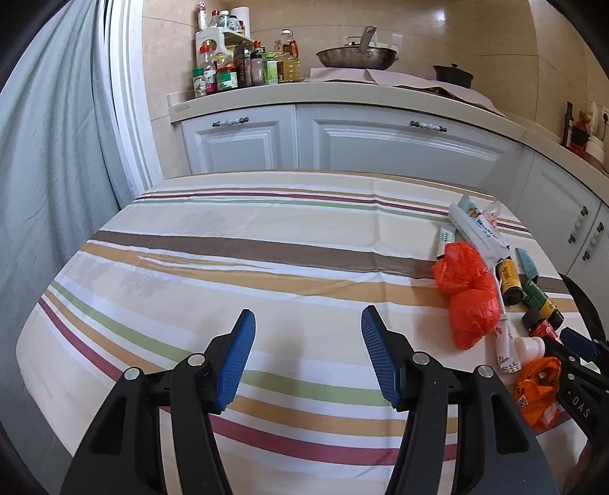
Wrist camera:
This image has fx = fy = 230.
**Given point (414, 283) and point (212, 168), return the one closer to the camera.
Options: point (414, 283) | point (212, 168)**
point (414, 283)

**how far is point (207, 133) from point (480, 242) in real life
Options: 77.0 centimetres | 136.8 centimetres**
77.0 centimetres

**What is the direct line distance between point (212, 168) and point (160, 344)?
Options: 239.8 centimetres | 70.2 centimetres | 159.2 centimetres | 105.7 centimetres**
70.2 centimetres

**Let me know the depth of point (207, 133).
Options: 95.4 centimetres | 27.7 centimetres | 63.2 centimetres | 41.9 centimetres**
63.2 centimetres

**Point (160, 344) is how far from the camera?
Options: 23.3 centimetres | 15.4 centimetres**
15.4 centimetres

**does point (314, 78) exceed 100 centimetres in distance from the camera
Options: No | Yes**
No

